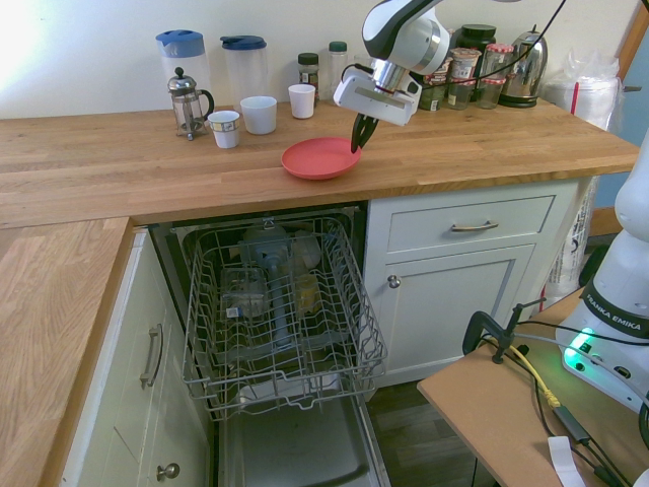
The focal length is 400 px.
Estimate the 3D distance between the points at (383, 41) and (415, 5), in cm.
8.1
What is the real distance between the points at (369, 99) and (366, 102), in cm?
0.9
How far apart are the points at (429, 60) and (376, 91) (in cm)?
15.7
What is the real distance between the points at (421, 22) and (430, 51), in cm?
5.3
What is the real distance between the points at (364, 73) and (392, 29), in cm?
17.7
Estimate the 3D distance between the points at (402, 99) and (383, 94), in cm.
5.0
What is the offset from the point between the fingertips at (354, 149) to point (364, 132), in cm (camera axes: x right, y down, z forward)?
2.2, -3.5, -2.9
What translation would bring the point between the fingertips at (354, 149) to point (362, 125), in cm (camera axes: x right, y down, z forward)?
1.6, -4.7, -4.7
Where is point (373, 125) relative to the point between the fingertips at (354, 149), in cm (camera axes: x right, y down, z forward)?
4.4, -5.0, -3.7
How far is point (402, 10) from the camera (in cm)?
67.8
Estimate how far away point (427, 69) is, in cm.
79.1
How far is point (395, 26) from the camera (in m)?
0.701
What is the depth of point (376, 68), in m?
0.866
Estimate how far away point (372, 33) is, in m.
0.729
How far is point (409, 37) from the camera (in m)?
0.728
